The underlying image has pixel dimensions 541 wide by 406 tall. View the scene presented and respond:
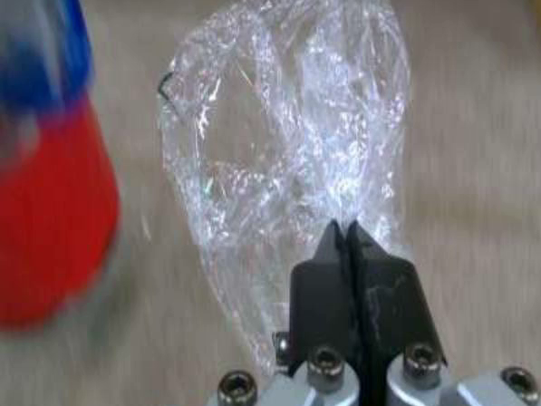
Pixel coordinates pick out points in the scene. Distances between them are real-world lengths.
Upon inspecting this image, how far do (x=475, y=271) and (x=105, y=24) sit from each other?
822mm

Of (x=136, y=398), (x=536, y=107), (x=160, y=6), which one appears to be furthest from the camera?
(x=160, y=6)

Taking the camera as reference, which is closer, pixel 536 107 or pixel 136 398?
pixel 136 398

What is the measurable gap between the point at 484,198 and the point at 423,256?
4.85 inches

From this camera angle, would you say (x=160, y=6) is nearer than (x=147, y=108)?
No

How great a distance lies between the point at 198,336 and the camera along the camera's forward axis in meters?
0.481

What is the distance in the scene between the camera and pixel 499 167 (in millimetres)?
605

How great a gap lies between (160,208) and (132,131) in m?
0.162

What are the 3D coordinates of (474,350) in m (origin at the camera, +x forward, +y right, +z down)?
(0.440, 0.214, 0.116)

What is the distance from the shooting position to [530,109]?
2.229ft

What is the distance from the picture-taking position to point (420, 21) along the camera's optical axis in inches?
34.56

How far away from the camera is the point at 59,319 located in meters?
0.511

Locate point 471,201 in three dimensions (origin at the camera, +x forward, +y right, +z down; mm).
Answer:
(570, 269, -2)

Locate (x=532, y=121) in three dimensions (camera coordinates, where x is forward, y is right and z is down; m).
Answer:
(0.660, 0.406, -0.095)

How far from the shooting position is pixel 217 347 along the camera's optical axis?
0.470 metres

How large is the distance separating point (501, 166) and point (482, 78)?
0.607ft

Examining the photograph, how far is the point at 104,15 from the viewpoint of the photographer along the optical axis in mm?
998

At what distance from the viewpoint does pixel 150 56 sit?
87.6 cm

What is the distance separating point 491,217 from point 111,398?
0.476 meters

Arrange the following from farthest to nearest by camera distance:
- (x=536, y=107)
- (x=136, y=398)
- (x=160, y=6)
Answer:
1. (x=160, y=6)
2. (x=536, y=107)
3. (x=136, y=398)

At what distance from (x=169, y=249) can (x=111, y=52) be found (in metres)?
0.462

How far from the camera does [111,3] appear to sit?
3.411 feet

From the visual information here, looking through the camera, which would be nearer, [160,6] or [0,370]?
[0,370]
